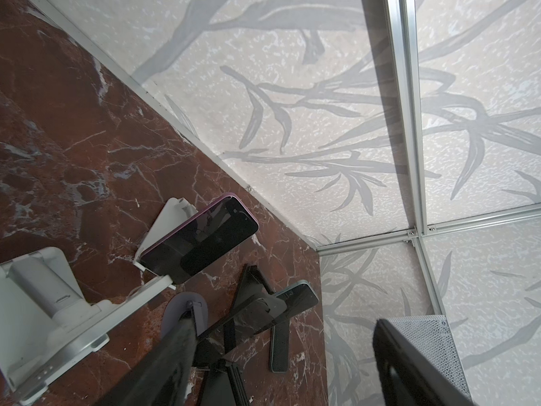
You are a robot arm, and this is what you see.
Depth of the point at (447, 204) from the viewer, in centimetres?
66.9 centimetres
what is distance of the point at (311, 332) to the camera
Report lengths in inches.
27.6 inches
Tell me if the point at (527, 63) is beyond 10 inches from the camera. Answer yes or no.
yes
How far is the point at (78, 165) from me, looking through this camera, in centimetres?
28.7 centimetres
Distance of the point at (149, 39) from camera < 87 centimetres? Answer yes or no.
yes
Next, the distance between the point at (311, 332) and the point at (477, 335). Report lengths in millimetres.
467 millimetres
